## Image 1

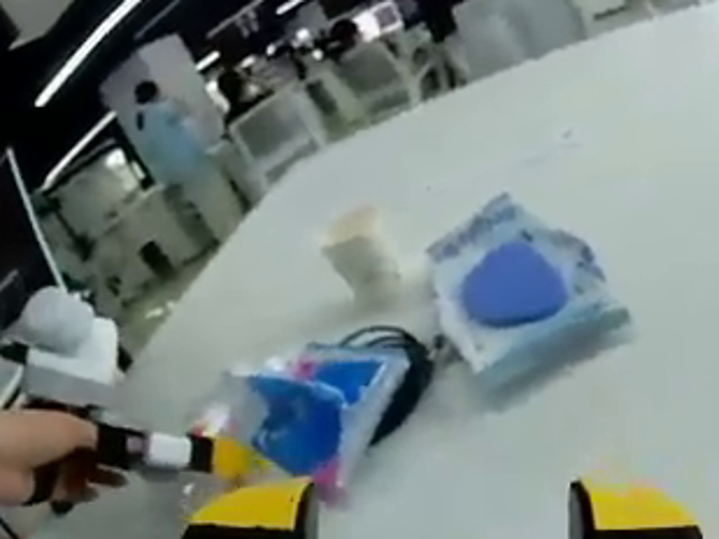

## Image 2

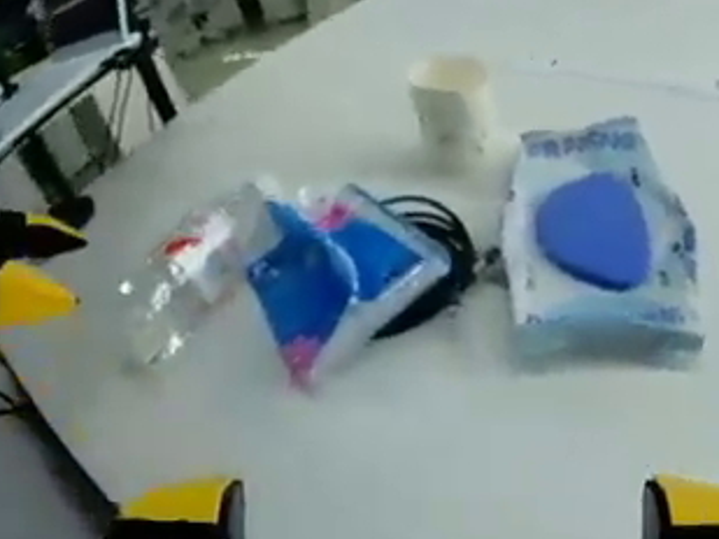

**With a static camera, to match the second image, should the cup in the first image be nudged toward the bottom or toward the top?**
Toward the top.

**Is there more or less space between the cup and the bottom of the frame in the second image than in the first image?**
More.

